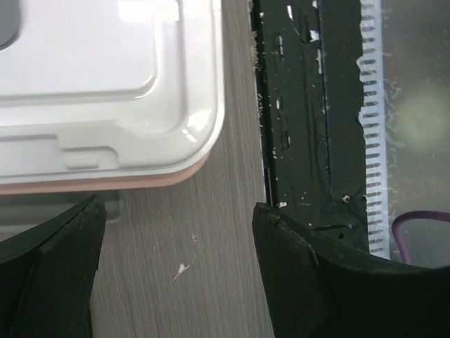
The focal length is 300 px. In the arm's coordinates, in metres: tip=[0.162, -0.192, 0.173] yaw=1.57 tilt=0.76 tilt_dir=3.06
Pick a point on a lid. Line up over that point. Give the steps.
Lid: at (75, 94)
Spot straight below the gripper: (168, 168)
Offset right in the image ≈ -0.049 m
Offset up in the image ≈ 0.055 m
Image right, in the arm's axes = (cos(yaw), sin(yaw)) = (cos(1.57), sin(1.57)) = (0.001, 1.000)
Image up, in the arm's axes = (-sin(yaw), cos(yaw)) = (-1.000, 0.001)
Move = offset right × image right + offset up × image up = -0.049 × (0.001, 1.000) + 0.055 × (-1.000, 0.001) = (-0.055, -0.049) m
Goal = tip + move = (0.162, -0.192) + (-0.055, -0.049) = (0.107, -0.241) m
Length of the move = √((-0.055)² + (-0.049)²) = 0.074 m
Lined up before the move (within 0.02 m)? 0.074 ≥ 0.02, so no
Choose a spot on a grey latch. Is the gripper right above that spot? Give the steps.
Grey latch: at (7, 213)
Spot straight below the gripper: (168, 168)
Offset right in the image ≈ -0.162 m
Offset up in the image ≈ -0.043 m
Image right, in the arm's axes = (cos(yaw), sin(yaw)) = (cos(1.57), sin(1.57)) = (0.001, 1.000)
Image up, in the arm's axes = (-sin(yaw), cos(yaw)) = (-1.000, 0.001)
Move = offset right × image right + offset up × image up = -0.162 × (0.001, 1.000) + (-0.043) × (-1.000, 0.001) = (0.043, -0.162) m
Goal = tip + move = (0.162, -0.192) + (0.043, -0.162) = (0.205, -0.354) m
Length of the move = √(0.043² + (-0.162)²) = 0.168 m
Lined up (within 0.02 m)? 0.168 ≥ 0.02, so no
